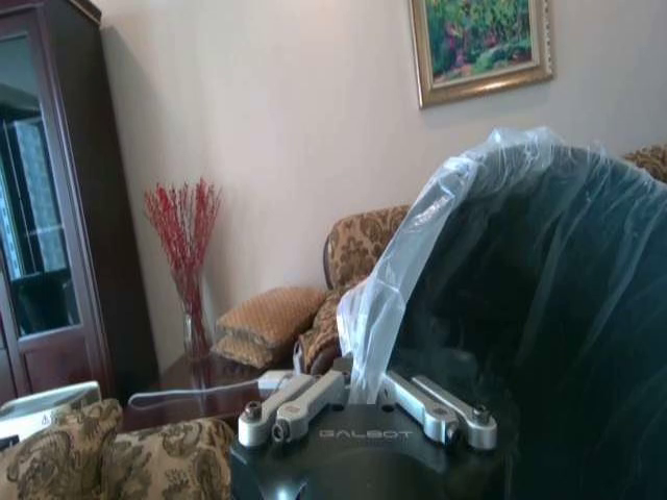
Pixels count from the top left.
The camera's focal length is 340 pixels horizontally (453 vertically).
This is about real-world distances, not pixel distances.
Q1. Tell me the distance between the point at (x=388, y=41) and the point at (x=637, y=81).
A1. About 1.50 metres.

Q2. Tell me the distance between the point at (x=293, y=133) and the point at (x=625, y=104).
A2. About 1.99 metres.

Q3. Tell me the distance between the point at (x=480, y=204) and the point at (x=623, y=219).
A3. About 0.09 metres.

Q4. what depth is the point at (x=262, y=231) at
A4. About 2.04 metres.

